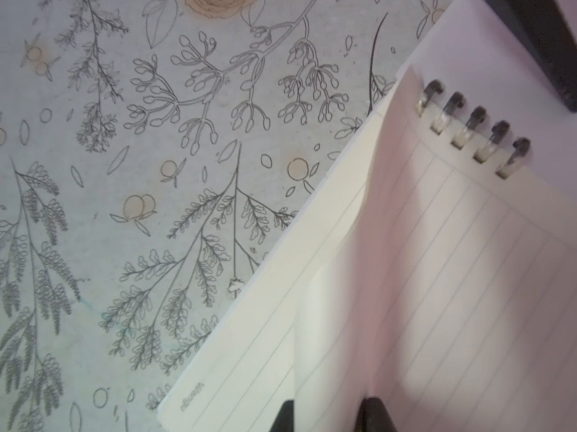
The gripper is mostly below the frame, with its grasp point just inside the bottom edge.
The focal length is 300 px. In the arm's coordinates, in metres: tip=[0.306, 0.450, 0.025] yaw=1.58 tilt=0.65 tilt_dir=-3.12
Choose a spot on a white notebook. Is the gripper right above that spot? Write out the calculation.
White notebook: at (559, 362)
Where the gripper would land: (331, 419)
Offset right in the picture ≈ 0.079 m
Offset up in the picture ≈ 0.015 m
Picture right, in the arm's axes = (cos(yaw), sin(yaw)) = (cos(1.58), sin(1.58)) = (-0.009, 1.000)
Picture up, in the arm's axes = (-sin(yaw), cos(yaw)) = (-1.000, -0.009)
Move = offset right × picture right + offset up × picture up = 0.079 × (-0.009, 1.000) + 0.015 × (-1.000, -0.009) = (-0.016, 0.079) m
Goal = tip + move = (0.306, 0.450) + (-0.016, 0.079) = (0.290, 0.529) m
Length of the move = √((-0.016)² + 0.079²) = 0.081 m
Lined up (within 0.02 m)? 0.081 ≥ 0.02, so no
